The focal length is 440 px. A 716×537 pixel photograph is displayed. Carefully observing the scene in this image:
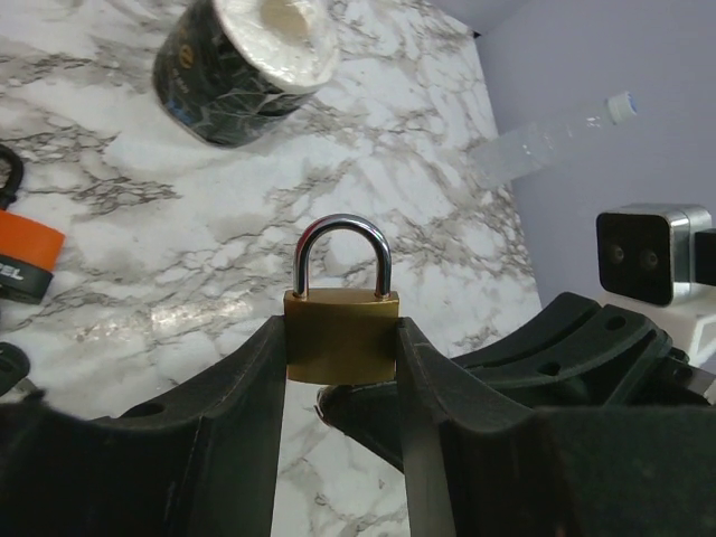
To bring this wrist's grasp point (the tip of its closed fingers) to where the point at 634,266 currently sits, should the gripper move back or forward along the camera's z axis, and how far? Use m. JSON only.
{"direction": "forward", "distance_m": 0.050}

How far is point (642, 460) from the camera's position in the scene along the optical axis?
0.03m

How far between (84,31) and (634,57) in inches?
26.88

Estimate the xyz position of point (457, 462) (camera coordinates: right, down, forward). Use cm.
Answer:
(1.1, 2.2, 5.1)

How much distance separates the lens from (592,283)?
678 millimetres

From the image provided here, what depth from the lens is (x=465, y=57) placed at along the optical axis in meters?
0.71

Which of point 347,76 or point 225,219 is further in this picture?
point 347,76

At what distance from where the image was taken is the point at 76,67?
295 millimetres

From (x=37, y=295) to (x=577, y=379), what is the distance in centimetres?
26.7

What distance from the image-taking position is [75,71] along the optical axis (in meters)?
0.29

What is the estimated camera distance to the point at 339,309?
137 millimetres

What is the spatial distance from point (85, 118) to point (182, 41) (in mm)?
83

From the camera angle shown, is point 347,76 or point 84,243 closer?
point 84,243

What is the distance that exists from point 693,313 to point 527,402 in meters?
0.08

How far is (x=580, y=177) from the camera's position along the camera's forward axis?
0.68 m

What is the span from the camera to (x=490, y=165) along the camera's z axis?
622mm

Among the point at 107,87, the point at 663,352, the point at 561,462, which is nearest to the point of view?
the point at 561,462

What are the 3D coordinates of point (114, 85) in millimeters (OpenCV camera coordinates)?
(-176, -134, 309)

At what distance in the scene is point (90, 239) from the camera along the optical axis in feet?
0.91

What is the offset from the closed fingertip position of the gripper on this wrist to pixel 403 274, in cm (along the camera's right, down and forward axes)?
(5.3, -1.8, 33.3)

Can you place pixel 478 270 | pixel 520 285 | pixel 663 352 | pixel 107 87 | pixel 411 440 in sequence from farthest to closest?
pixel 520 285 > pixel 478 270 > pixel 107 87 > pixel 663 352 > pixel 411 440

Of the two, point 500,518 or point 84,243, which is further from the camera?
point 84,243

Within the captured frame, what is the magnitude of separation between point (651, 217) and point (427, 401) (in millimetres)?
161

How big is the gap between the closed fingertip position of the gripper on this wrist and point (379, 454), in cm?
4.9

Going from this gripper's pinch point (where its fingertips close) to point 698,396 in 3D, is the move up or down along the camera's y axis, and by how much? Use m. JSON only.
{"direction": "down", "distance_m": 0.023}

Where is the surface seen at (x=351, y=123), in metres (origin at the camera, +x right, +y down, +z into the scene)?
(-0.010, -0.164, 0.477)

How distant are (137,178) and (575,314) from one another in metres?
0.29
